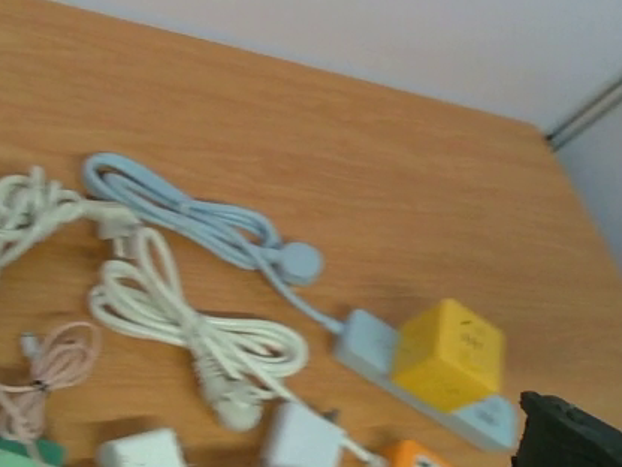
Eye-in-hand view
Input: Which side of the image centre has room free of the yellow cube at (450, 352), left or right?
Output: left
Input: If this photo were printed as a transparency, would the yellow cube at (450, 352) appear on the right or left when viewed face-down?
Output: left
